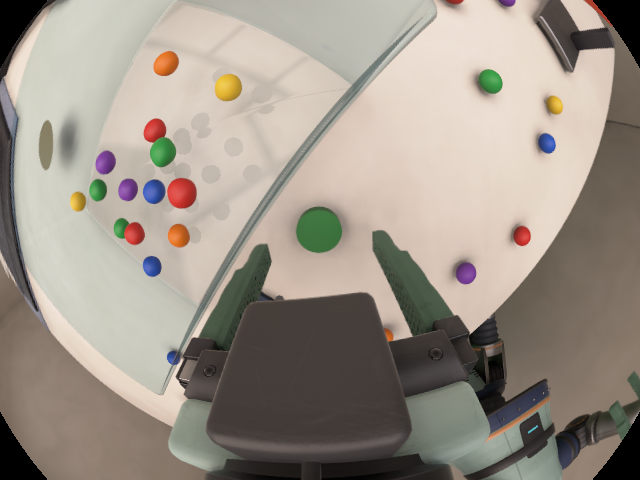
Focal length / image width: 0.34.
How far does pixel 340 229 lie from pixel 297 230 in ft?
0.122

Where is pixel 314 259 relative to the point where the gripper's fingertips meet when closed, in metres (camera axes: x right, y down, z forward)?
(-0.006, 0.014, 0.045)

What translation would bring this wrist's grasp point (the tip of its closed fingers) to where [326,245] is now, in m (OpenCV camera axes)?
(0.005, 0.000, 0.026)

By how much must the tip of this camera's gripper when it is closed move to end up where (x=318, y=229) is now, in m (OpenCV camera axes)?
(-0.002, -0.014, 0.019)

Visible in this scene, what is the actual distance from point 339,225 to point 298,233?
3.6 centimetres

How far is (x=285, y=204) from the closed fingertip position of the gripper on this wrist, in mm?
53

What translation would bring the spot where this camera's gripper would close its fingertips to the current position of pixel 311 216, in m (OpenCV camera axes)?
(-0.008, -0.025, 0.014)

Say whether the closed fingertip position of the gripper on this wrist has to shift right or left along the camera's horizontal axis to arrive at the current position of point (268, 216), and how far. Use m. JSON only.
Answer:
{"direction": "left", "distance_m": 0.047}

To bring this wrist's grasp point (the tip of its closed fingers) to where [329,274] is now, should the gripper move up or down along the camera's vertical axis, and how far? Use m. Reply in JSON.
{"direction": "down", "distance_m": 0.030}

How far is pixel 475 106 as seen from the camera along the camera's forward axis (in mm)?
148

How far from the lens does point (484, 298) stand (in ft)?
0.810

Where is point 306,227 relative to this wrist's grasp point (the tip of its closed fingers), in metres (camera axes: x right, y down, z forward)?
(-0.012, -0.016, 0.018)

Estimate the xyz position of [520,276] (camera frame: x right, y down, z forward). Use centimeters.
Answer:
(31.1, 5.7, 23.5)

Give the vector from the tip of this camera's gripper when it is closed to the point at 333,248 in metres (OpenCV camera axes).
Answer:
(0.012, 0.003, 0.041)

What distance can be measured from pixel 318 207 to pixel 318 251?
0.129ft

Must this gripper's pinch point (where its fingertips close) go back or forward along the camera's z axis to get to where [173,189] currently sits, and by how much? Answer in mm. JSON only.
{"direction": "back", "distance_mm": 62}

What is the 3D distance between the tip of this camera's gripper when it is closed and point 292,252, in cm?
5.0

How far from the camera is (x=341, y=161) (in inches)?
6.92

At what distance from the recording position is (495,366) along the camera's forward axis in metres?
0.518

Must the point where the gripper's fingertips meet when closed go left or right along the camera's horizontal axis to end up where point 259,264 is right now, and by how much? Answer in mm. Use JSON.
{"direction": "left", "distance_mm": 40}
